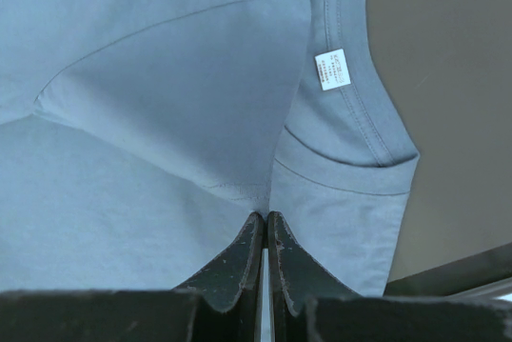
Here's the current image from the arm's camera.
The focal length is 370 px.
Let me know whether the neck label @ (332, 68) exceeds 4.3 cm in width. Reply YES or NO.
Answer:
NO
